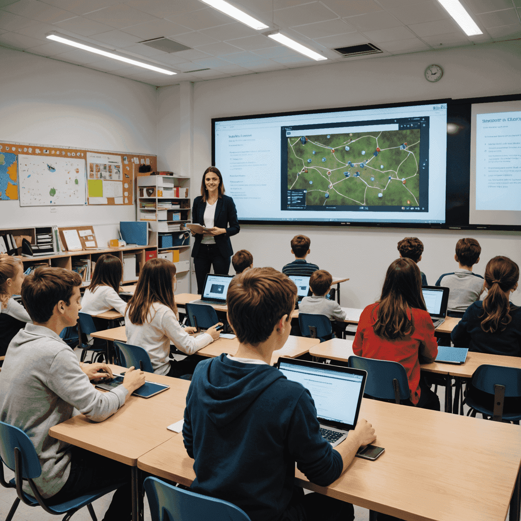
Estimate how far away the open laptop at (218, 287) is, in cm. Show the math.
Endpoints: (219, 274), (213, 303)
True size ≈ 26.4 cm
Size in pixels = √((219 − 213)² + (303 − 274)²) = 30 px
Focal length ≈ 480 px
Depth = focal length × true size / size in pixels = 480 × 26.4 / 30 = 422.4 cm
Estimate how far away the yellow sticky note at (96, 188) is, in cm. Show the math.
Endpoints: (95, 179), (95, 197)
True size ≈ 24.4 cm
Size in pixels = 197 − 179 = 18 px
Depth = focal length × true size / size in pixels = 480 × 24.4 / 18 = 650.7 cm
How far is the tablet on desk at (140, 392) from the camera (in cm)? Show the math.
Endpoints: (95, 385), (168, 387)
True size ≈ 32.5 cm
Size in pixels = √((168 − 95)² + (387 − 385)²) = 73 px
Depth = focal length × true size / size in pixels = 480 × 32.5 / 73 = 213.7 cm
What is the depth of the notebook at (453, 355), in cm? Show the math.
Endpoints: (437, 354), (466, 356)
True size ≈ 16.5 cm
Size in pixels = √((466 − 437)² + (356 − 354)²) = 29 px
Depth = focal length × true size / size in pixels = 480 × 16.5 / 29 = 273.1 cm
